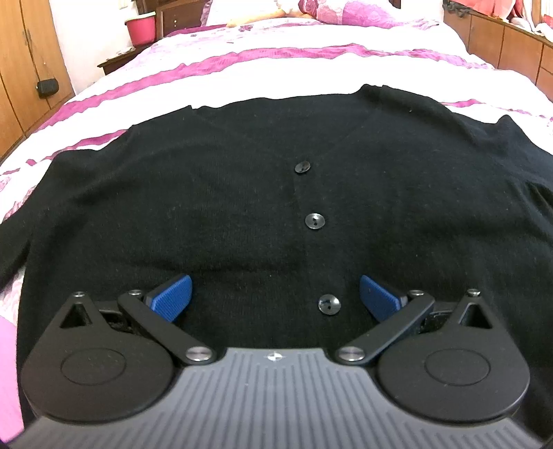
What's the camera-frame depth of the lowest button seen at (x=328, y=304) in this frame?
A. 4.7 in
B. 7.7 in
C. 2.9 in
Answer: A. 4.7 in
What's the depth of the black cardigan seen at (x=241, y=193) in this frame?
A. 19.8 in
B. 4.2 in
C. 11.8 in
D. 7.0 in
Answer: D. 7.0 in
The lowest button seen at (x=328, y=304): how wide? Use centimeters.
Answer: 1.2 cm.
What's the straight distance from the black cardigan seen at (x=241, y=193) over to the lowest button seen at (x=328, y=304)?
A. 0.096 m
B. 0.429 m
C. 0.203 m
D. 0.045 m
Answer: A. 0.096 m
